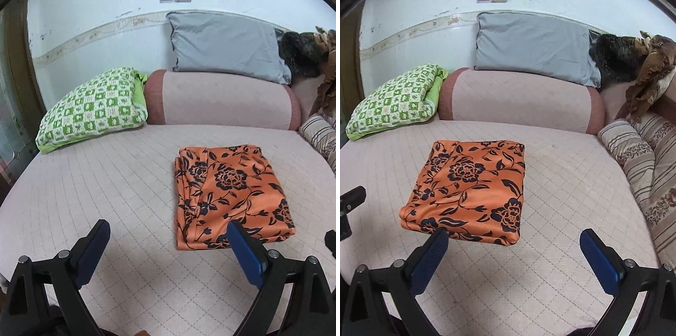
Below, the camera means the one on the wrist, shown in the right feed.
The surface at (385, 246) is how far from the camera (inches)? 8.6 in
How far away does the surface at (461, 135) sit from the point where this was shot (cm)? 55.1 cm
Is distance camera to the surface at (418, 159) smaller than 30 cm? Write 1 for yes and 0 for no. 0
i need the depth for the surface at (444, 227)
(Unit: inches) 9.5 in
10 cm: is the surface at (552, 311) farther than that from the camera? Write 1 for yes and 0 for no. 1
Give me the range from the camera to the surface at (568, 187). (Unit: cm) 38.7 cm
